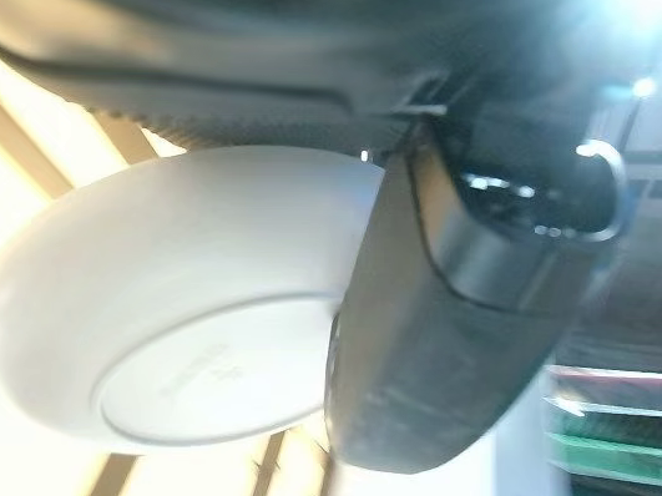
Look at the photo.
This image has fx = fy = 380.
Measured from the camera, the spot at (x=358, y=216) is 0.083 m away.
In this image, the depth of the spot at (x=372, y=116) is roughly 0.063 m.
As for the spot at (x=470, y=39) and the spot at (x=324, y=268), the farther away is the spot at (x=324, y=268).
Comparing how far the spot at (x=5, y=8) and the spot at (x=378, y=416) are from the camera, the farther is the spot at (x=378, y=416).
